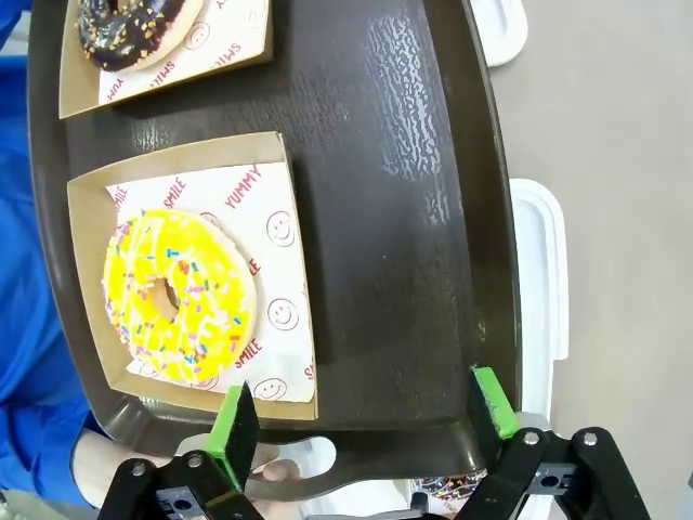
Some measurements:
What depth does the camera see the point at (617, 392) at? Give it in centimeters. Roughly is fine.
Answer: Roughly 36 cm
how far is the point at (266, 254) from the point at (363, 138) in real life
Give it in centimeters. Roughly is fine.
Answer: Roughly 7 cm
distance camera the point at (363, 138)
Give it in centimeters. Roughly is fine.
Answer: Roughly 18 cm
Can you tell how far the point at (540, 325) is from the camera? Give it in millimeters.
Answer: Roughly 352 mm
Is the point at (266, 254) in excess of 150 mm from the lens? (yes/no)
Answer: Yes
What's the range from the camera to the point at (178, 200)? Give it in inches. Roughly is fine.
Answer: Roughly 8 in
